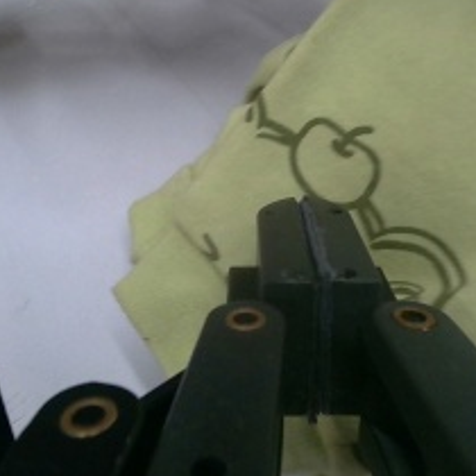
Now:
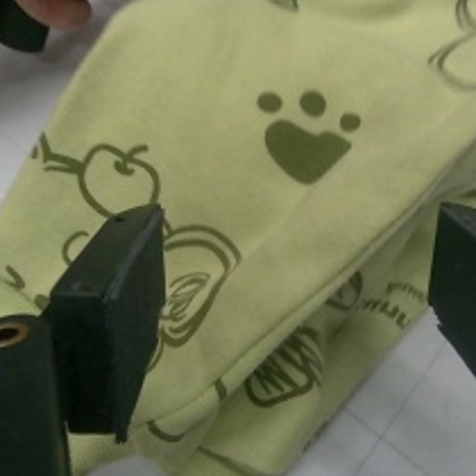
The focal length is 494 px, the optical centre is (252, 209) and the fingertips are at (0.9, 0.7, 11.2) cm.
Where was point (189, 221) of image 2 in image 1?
[408, 221]
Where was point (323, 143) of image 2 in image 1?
out of view
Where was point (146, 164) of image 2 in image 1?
[368, 148]
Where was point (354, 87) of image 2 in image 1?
out of view
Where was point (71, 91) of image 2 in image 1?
[297, 52]
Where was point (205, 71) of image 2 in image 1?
[454, 55]
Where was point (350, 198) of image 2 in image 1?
out of view
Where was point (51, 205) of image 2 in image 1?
[257, 175]
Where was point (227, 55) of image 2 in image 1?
out of view
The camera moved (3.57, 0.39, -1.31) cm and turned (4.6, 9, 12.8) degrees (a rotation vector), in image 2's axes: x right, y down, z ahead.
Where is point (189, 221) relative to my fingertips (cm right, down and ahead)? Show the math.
Match in image 1: (408, 221)
Lens distortion: small
Without the rotation = (408, 221) rotated by (-4.6, -9, -12.8) degrees = (330, 234)
Parallax in x = 330 − 189 = 141 px
Pixels from centre = 330 − 252 = 78 px
Depth = (focal length × move right − pixels from centre × move ahead) ÷ parallax = (494 × 3.57 − 78 × (-1.31)) ÷ 141 = (1763.58 − (-102.18)) ÷ 141 = 1865.76 ÷ 141 = 13.2 cm
Right of the camera = (x − centre x) × depth ÷ focal length = (189 − 252) × 13.2 ÷ 494 = -1.7 cm
Down from the camera = (y − centre y) × depth ÷ focal length = (221 − 209) × 13.2 ÷ 494 = 0.3 cm
Offset = (right, down, depth) − fingertips = (-1.7, 0.3, 13.2) − (0.9, 0.7, 11.2) = (-2.6, -0.4, 2.0) cm
Between the fingers? no
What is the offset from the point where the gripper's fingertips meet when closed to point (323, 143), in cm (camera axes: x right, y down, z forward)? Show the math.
Match in image 1: out of view, so can't triangulate
Estimated depth ≈ 13.2 cm
Right of the camera = (x − centre x) × depth ÷ focal length = (323 − 252) × 13.2 ÷ 494 = 1.9 cm
Down from the camera = (y − centre y) × depth ÷ focal length = (143 − 209) × 13.2 ÷ 494 = -1.8 cm
Offset = (right, down, depth) − fingertips = (1.9, -1.8, 13.2) − (0.9, 0.7, 11.2) = (1.0, -2.5, 2.0) cm
Between the fingers? no
